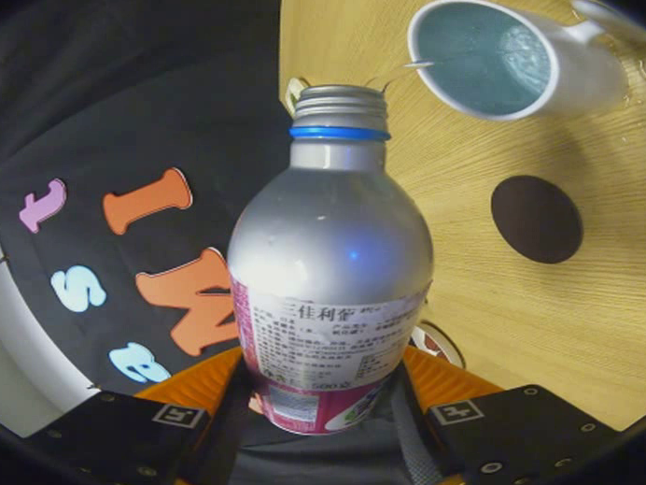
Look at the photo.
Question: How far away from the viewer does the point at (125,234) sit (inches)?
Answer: Approximately 24 in

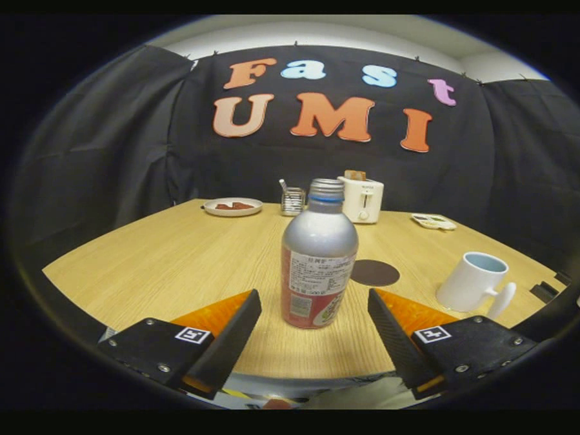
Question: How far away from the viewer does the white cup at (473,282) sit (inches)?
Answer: Approximately 6 in

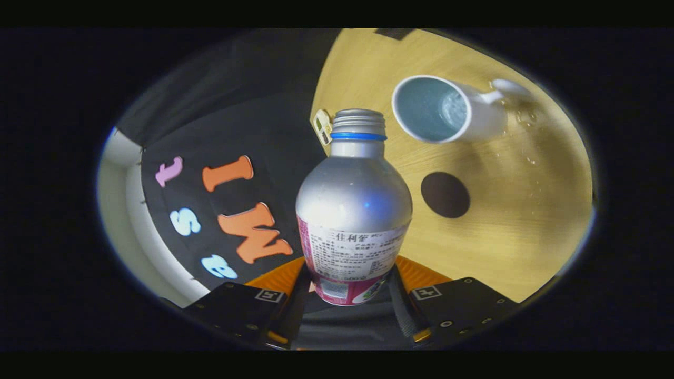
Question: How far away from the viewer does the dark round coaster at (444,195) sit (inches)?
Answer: Approximately 7 in

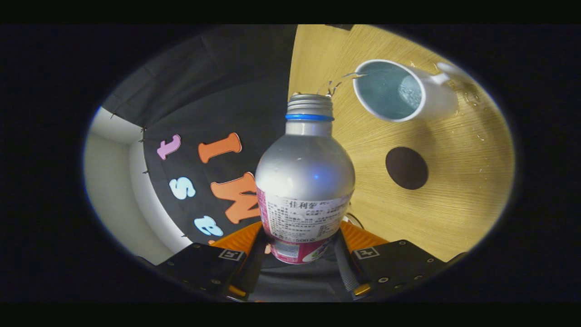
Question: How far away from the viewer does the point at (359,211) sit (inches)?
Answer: Approximately 15 in

